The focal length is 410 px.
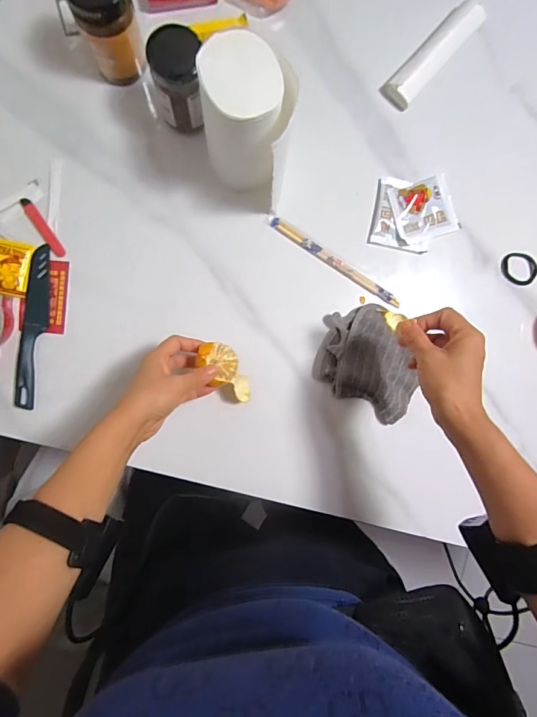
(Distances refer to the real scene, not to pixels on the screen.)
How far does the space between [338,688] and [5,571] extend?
236 mm

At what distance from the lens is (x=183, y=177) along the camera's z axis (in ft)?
1.711

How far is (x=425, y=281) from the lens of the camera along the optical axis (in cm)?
54.5

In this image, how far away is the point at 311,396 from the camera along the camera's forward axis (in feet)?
1.731

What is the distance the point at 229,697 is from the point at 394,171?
0.574m

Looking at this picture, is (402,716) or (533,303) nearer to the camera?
(402,716)

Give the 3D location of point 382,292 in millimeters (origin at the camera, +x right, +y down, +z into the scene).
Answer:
(149, -86, 534)

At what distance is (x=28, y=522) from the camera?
304 millimetres

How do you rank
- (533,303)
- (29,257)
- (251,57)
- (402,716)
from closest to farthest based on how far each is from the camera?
(402,716) → (251,57) → (29,257) → (533,303)

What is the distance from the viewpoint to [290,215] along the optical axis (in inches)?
20.96

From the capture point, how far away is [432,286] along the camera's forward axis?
1.795 feet

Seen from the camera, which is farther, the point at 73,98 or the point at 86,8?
the point at 73,98

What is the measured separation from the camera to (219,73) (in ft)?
1.230

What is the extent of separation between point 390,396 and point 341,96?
394 mm

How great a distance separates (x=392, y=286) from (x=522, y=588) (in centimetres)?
35.5

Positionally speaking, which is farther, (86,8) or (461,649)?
(86,8)

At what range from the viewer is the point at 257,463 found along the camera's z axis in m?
0.523

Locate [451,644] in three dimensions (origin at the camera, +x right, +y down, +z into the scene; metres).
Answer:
(0.137, 0.215, 0.302)

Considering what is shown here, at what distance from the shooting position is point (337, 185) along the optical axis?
1.772 ft

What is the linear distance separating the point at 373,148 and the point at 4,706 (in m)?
0.640

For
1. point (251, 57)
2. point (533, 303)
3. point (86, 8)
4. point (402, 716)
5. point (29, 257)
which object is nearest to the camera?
point (402, 716)

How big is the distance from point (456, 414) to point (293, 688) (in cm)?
24.9

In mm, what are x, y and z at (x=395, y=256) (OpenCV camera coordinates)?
(167, -134, 540)
